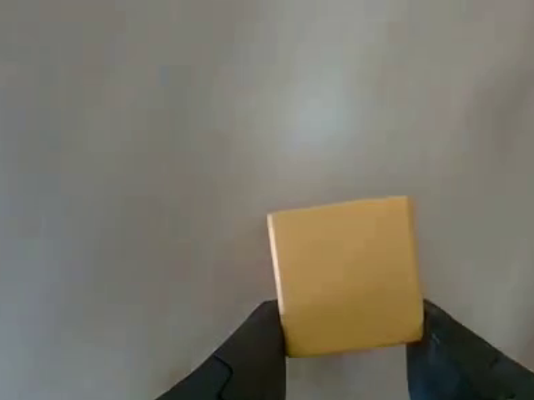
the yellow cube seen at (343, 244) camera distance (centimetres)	8.9
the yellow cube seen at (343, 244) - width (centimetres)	2.8
